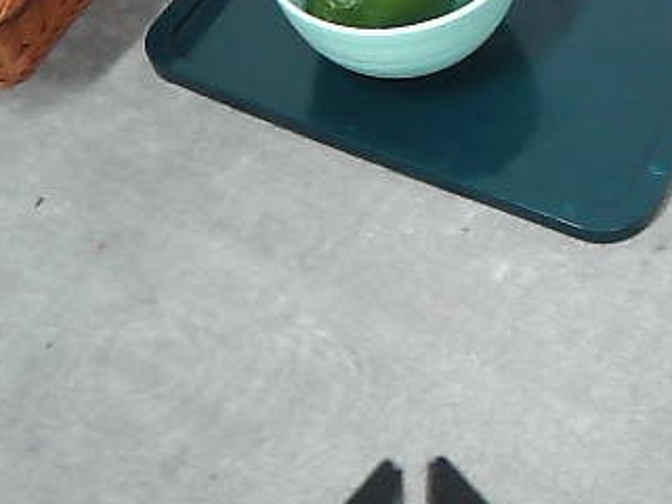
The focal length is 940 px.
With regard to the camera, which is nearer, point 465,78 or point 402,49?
point 402,49

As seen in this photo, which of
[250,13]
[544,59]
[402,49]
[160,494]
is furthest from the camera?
[250,13]

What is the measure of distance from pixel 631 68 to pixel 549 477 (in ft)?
0.643

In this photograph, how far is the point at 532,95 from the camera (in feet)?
1.399

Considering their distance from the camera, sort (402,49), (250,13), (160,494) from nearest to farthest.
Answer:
(160,494) → (402,49) → (250,13)

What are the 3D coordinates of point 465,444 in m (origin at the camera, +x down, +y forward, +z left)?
(0.072, 0.348, -0.048)

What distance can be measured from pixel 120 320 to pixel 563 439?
18.9 cm

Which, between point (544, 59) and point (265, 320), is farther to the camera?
point (544, 59)

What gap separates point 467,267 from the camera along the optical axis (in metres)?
0.388

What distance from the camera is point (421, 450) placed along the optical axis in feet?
1.149

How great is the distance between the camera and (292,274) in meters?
0.403

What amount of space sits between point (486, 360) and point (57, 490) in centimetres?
17.1

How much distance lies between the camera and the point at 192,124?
1.503 feet

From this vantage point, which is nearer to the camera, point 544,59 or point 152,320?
point 152,320

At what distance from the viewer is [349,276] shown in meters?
0.397

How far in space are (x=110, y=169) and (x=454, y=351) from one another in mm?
189

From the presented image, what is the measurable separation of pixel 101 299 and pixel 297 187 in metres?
0.097

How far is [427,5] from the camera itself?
41.9 cm

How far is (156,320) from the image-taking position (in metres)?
0.402

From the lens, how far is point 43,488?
37.0cm

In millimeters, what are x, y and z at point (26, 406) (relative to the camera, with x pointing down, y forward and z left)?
(62, 391, 124)

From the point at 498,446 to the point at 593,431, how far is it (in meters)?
0.035

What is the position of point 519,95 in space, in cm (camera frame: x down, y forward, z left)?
(-7.2, 42.8, -8.4)
